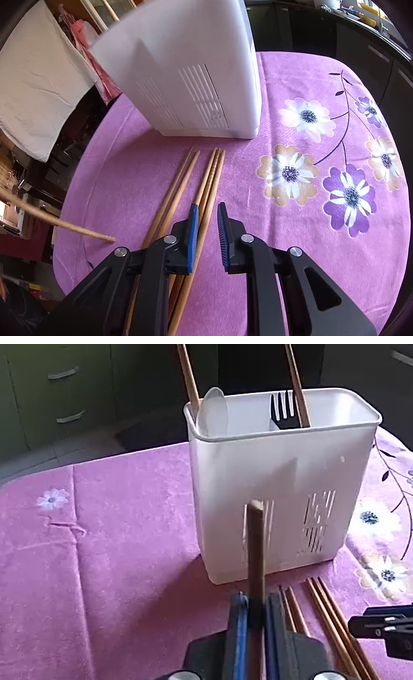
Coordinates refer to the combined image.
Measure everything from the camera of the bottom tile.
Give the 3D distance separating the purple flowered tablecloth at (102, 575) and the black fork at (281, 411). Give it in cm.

about 22.7 cm

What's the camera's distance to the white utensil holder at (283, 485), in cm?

about 29.5 cm

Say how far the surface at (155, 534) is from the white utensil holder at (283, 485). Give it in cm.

about 17.2 cm

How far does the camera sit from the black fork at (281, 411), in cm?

about 31.7 cm

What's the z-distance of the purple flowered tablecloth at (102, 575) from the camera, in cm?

about 37.5 cm

